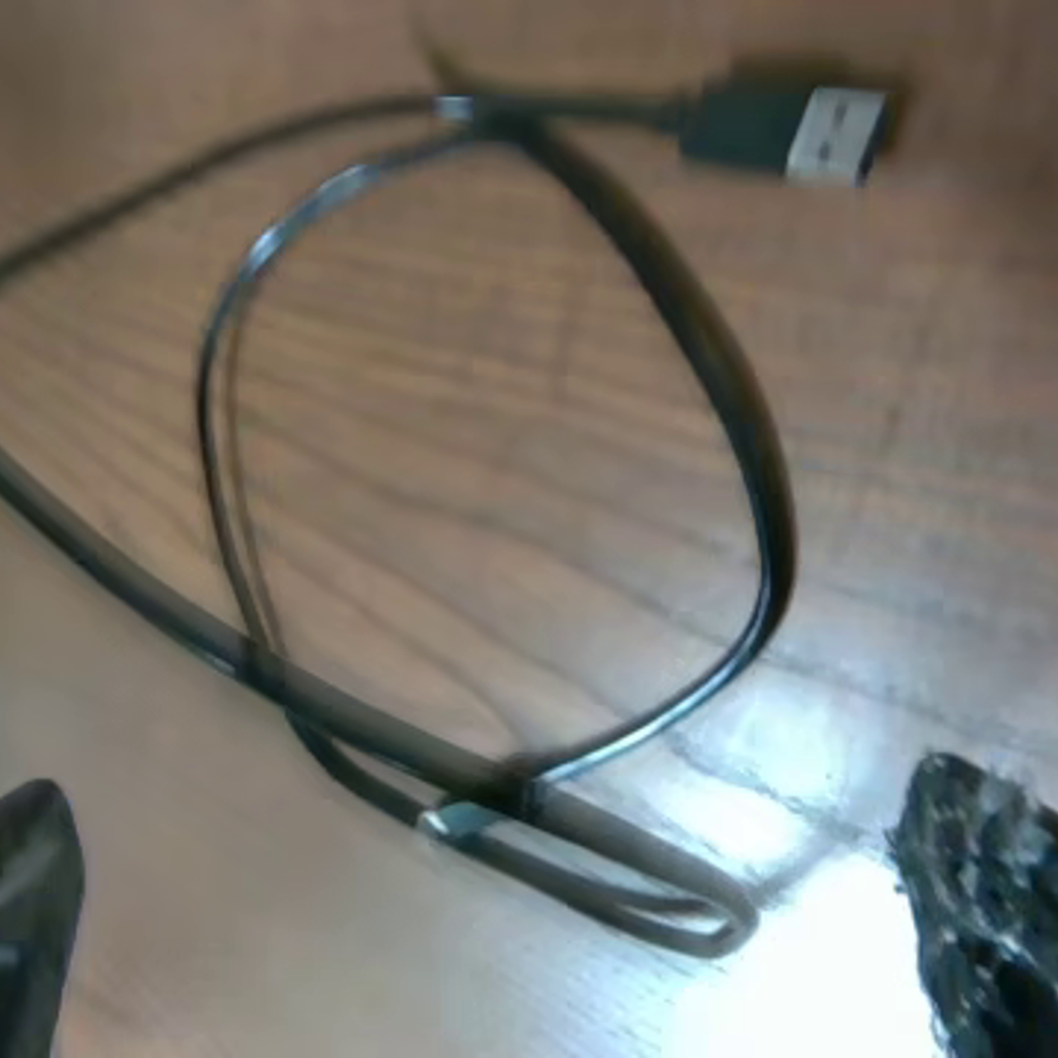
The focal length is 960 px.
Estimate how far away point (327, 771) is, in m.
0.261
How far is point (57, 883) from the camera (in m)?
0.094
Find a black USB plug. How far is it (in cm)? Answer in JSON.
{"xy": [803, 133], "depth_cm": 16.0}
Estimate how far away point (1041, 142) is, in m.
0.139
